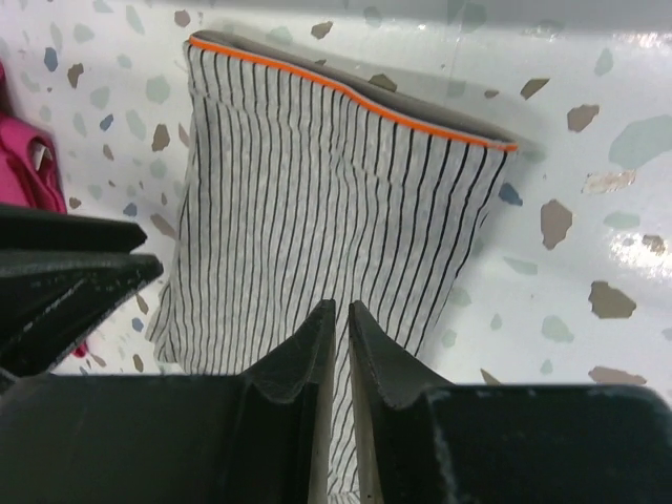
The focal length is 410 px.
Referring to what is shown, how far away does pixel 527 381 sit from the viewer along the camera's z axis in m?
0.201

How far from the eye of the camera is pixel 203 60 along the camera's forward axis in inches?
7.21

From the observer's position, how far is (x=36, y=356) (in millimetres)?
193

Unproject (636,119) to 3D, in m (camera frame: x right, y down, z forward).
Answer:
(0.103, -0.049, 0.144)

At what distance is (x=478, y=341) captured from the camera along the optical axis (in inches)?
8.09

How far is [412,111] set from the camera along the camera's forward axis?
6.62 inches

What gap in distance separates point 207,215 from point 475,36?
0.542 feet

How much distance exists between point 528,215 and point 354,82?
3.67 inches

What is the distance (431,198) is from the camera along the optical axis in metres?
0.166

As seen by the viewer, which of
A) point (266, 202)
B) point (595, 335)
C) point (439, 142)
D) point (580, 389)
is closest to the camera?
point (580, 389)

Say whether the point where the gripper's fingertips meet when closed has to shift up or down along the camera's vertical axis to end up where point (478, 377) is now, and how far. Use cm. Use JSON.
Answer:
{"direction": "down", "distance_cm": 4.4}

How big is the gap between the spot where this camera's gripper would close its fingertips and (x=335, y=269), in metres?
0.072

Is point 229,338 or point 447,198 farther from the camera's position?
point 229,338

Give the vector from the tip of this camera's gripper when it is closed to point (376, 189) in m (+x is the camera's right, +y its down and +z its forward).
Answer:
(0.015, -0.047, 0.028)

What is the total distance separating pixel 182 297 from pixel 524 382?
224 millimetres

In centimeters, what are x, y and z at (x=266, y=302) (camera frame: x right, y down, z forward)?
(-4.9, 2.8, 25.9)

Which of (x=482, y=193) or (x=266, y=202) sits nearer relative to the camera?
(x=482, y=193)

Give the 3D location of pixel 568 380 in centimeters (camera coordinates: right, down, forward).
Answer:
(10.6, 5.8, 19.3)

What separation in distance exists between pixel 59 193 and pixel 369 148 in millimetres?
266

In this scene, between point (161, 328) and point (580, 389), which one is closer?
point (580, 389)

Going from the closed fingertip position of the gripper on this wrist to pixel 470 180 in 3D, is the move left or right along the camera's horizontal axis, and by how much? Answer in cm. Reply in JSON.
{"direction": "right", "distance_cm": 4.9}

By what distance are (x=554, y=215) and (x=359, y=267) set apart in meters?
0.092

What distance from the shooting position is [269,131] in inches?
7.80

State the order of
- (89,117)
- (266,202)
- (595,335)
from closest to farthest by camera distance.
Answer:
1. (595,335)
2. (266,202)
3. (89,117)

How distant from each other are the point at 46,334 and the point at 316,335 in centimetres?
15.7

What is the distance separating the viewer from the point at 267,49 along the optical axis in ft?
0.609

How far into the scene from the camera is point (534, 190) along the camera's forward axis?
167mm
